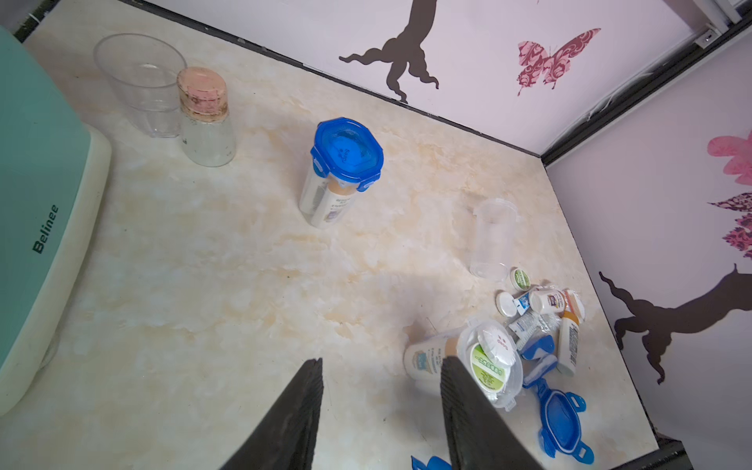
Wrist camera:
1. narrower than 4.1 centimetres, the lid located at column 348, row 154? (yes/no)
no
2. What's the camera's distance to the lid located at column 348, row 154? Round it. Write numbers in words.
thirty-one centimetres
